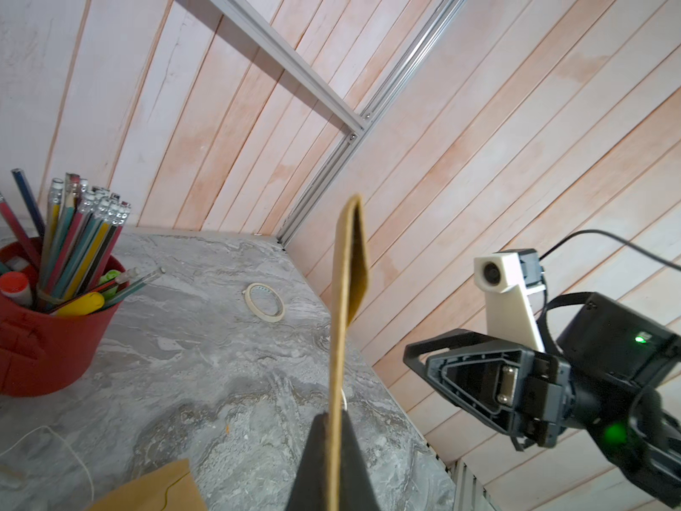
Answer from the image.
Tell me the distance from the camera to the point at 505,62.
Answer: ~63.5 cm
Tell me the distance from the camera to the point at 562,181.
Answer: ~60.2 cm
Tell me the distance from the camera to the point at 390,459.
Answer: ~52.5 cm
